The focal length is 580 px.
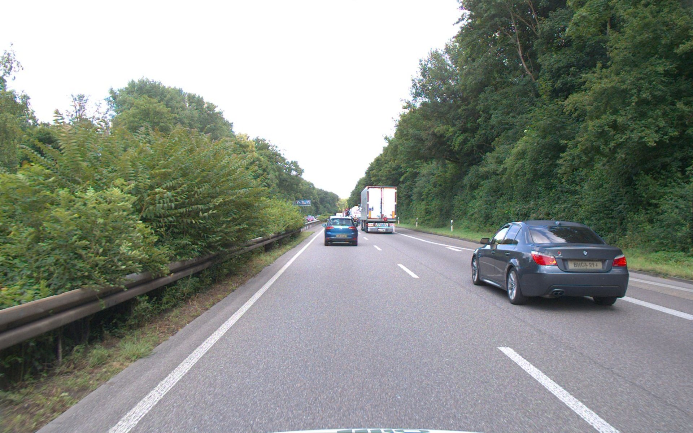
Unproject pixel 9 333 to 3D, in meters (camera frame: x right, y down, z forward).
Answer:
(-2.71, 0.91, 4.61)

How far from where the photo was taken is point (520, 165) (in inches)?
1315

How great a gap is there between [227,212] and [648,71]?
16.3 metres

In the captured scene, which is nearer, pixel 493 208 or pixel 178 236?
pixel 178 236

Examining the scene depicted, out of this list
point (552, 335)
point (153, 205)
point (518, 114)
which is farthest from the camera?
point (518, 114)

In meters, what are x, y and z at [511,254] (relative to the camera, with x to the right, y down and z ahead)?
(2.93, 0.74, 10.74)

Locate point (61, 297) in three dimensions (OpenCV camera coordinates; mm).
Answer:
(-2725, 752, 5464)

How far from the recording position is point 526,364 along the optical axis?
241 inches

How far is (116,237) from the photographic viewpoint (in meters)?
6.54

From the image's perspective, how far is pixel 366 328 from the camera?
799cm

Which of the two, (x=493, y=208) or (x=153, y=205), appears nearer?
(x=153, y=205)

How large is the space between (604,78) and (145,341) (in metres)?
20.4

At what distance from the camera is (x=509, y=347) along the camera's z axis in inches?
271

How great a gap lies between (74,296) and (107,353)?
658mm

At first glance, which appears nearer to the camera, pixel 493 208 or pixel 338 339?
pixel 338 339

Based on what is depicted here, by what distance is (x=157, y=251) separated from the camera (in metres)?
7.87

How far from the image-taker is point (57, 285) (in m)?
5.89

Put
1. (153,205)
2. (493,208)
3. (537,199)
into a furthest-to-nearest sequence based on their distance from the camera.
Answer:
1. (493,208)
2. (537,199)
3. (153,205)

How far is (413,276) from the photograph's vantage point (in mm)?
14712

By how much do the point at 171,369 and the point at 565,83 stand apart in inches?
1291

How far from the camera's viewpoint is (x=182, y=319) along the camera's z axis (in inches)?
334

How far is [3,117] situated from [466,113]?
123ft

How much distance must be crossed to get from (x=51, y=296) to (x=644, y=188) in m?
21.5
